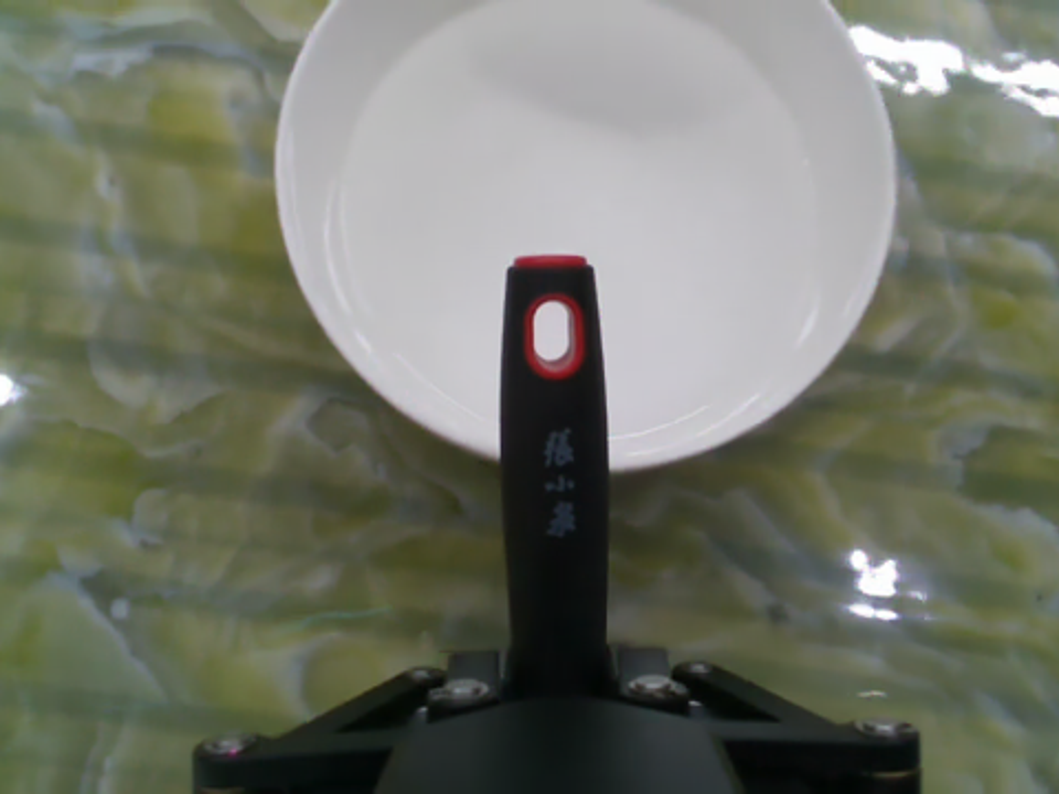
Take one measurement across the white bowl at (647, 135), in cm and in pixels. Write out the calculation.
True span ≈ 17.8 cm
Opposite edges: (285, 234), (890, 234)
Span in the image = 890 − 285 = 605 px
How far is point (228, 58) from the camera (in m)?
0.378
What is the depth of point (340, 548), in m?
0.353
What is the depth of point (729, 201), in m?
0.352
